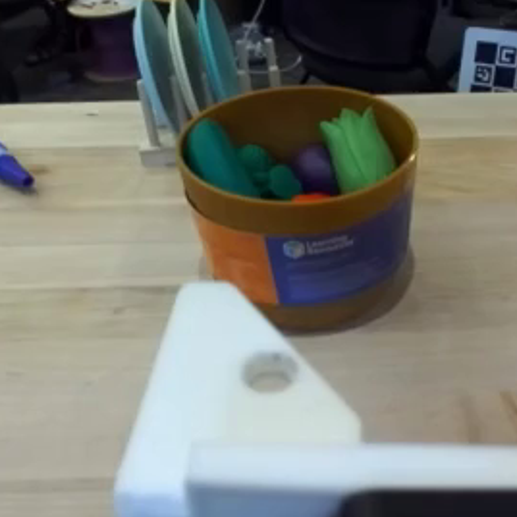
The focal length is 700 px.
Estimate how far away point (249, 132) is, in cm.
45.5
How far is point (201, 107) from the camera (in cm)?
52.7
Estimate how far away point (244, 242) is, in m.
0.376
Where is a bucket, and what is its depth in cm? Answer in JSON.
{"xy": [311, 255], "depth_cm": 37.4}
